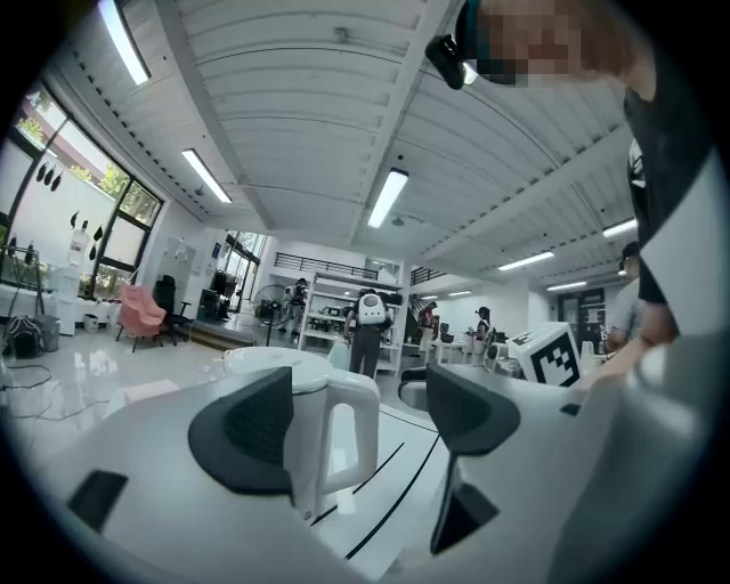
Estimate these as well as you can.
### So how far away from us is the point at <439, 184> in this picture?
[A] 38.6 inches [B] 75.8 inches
[B]

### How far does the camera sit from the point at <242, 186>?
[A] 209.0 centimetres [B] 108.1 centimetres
[A]

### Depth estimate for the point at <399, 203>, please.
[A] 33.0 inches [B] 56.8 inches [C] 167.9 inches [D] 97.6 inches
[D]

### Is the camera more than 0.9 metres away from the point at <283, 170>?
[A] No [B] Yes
[B]

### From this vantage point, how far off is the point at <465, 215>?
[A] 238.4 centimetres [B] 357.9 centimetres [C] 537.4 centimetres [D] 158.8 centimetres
[A]

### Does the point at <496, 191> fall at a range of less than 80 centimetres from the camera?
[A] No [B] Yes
[A]

